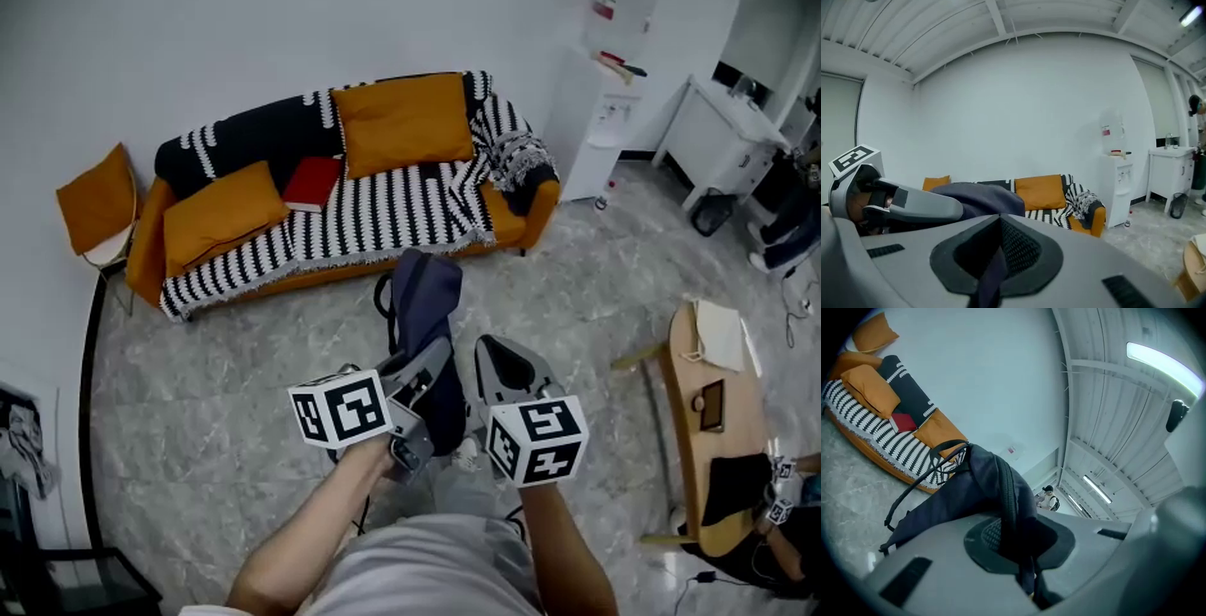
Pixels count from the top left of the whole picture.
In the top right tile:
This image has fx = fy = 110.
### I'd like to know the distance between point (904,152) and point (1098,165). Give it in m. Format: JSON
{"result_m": 3.089}

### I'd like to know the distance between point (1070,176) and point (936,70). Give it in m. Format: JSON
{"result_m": 2.921}

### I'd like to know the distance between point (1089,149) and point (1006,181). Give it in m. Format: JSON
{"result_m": 1.139}

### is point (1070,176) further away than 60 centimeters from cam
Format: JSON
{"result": true}

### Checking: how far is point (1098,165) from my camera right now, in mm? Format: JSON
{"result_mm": 1239}

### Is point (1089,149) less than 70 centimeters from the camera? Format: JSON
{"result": false}

